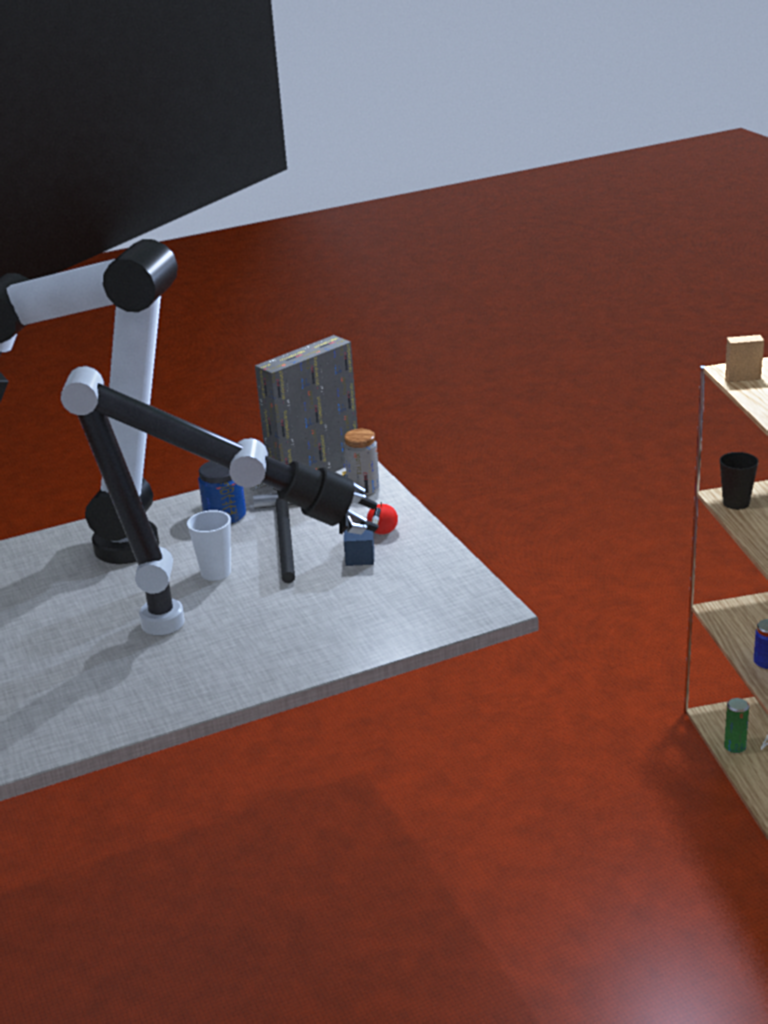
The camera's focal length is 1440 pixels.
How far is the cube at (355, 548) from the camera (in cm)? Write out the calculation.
Actual size: about 5.3 cm
Endpoints: (344, 548), (373, 548)
Apparent size = 373 - 344 = 29 px
Distance = focal length * actual size / apparent size = 1440 * 5.3 / 29 = 263.2 cm
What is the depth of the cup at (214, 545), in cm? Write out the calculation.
Actual size: about 12.8 cm
Endpoints: (206, 511), (223, 578)
Apparent size = sqrt((223 - 206)^2 + (578 - 511)^2) = 69 px
Distance = focal length * actual size / apparent size = 1440 * 12.8 / 69 = 267.1 cm
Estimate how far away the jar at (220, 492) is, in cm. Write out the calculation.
Actual size: about 8.5 cm
Endpoints: (200, 495), (243, 489)
Apparent size = sqrt((243 - 200)^2 + (495 - 489)^2) = 43 px
Distance = focal length * actual size / apparent size = 1440 * 8.5 / 43 = 284.7 cm
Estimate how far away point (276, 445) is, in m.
2.853
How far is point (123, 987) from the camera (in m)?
2.995
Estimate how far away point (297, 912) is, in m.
3.150
